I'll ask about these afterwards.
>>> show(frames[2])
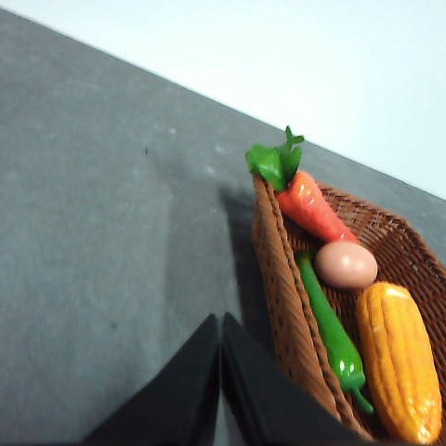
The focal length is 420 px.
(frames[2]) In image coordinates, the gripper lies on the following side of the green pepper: left.
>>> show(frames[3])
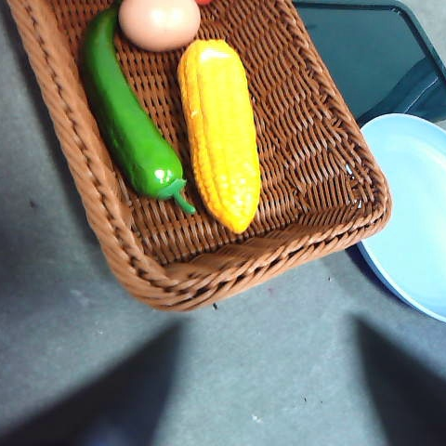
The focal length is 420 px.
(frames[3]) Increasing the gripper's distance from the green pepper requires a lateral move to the right.
